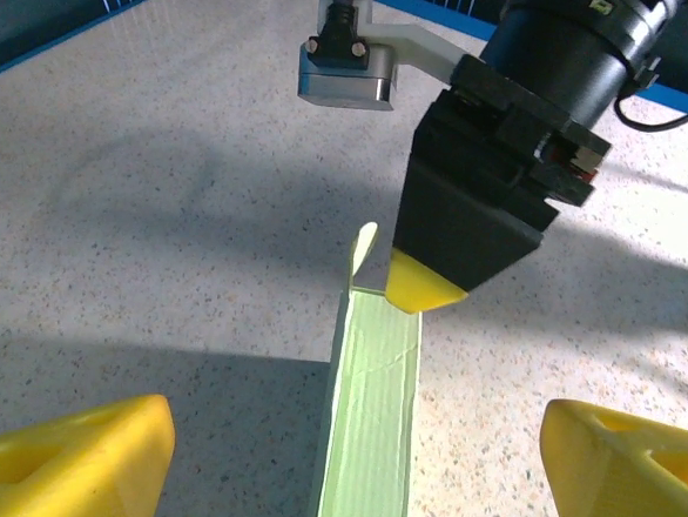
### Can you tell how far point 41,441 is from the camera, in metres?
I'd say 0.072 metres.

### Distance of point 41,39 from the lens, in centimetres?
The camera is 52.5 centimetres from point 41,39.

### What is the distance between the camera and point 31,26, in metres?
That's 0.509 metres.

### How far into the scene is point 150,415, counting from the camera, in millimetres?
I'd estimate 86 millimetres.

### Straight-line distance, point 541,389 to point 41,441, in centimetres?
I'd say 31.2 centimetres.

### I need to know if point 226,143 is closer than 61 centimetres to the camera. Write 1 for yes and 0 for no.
1

